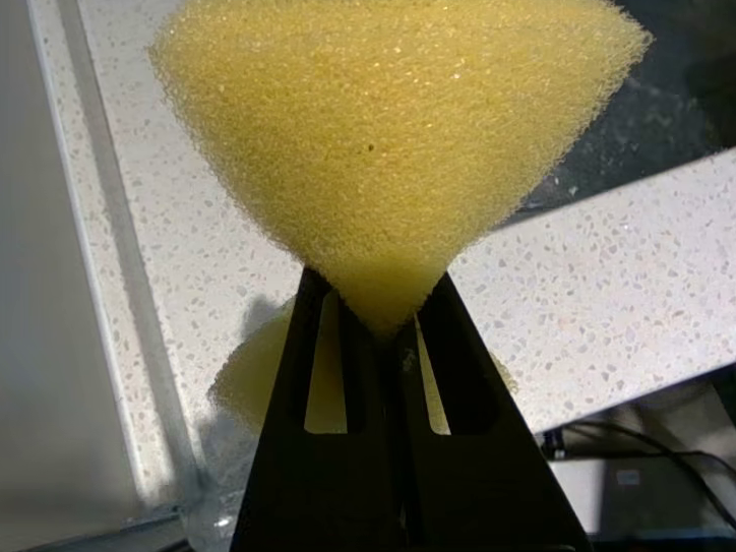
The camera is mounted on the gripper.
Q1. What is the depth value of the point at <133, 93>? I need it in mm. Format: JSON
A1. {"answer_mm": 368}

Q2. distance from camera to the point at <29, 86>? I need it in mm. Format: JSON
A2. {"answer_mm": 306}

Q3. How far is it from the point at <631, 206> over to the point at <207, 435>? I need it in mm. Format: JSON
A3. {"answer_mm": 243}

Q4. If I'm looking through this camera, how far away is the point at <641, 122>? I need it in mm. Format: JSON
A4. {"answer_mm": 610}

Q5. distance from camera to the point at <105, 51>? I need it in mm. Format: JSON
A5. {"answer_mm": 375}

